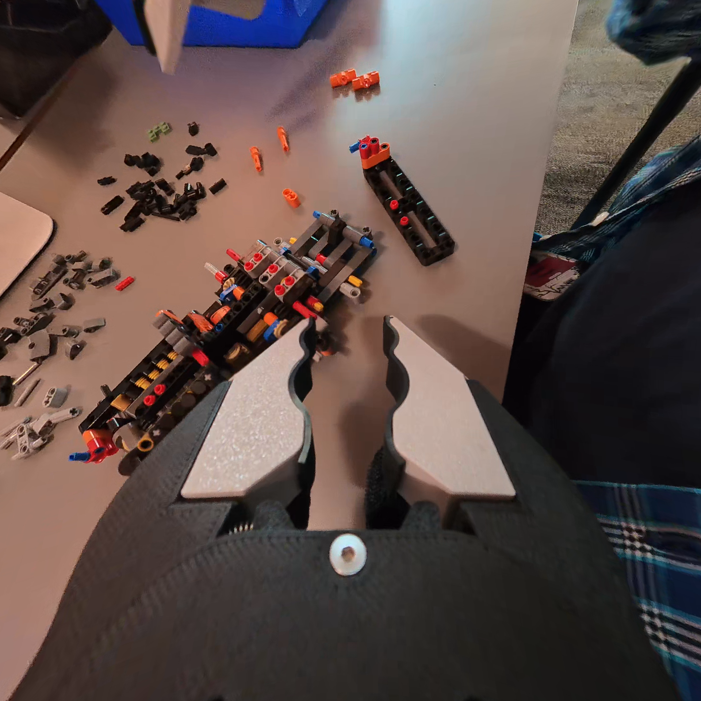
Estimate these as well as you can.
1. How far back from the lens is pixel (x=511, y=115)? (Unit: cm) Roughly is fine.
It's about 23 cm away.
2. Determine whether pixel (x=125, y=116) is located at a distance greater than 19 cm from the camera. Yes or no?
yes
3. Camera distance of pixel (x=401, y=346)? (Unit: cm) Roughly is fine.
The depth is 11 cm.
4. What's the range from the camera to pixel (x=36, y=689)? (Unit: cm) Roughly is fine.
The camera is 4 cm from pixel (x=36, y=689).
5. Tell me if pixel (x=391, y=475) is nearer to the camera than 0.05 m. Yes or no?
no
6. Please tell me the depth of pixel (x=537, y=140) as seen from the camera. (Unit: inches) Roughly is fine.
That's 8 in.
